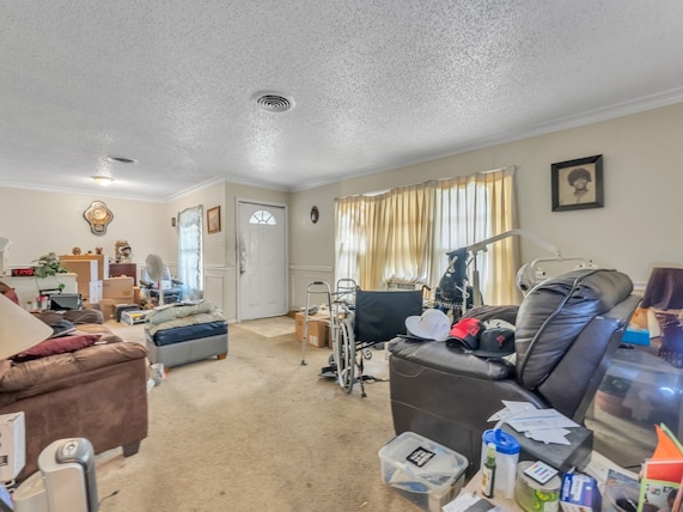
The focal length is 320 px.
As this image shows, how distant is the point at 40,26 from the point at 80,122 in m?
1.50

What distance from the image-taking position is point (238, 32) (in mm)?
1773

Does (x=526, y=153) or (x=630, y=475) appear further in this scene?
(x=526, y=153)

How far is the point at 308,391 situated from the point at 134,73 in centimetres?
269

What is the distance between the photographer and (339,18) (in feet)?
5.47

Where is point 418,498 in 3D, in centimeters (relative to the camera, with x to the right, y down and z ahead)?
(36, 113, 149)

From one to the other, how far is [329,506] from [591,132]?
348cm

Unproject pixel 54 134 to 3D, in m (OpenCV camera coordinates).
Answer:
(-2.95, -1.25, 3.27)

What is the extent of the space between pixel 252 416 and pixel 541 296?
203 cm

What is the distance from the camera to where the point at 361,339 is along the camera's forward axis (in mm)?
2729

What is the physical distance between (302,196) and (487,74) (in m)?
3.99

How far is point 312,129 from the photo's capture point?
3.17 m

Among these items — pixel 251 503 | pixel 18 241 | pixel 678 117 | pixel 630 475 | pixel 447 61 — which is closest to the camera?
pixel 630 475

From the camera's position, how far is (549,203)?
3095mm

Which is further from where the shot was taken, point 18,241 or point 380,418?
point 18,241

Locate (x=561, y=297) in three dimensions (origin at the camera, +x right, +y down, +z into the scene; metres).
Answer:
(0.90, 0.17, 1.32)

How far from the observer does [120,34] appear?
1.77 m

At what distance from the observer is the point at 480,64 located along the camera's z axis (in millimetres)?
2088

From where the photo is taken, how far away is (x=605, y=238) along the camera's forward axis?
279 cm

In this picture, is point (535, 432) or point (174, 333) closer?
point (535, 432)

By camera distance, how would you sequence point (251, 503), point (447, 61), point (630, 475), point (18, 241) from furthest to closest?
1. point (18, 241)
2. point (447, 61)
3. point (251, 503)
4. point (630, 475)

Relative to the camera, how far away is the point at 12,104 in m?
2.61

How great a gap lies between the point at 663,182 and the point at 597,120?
727 mm
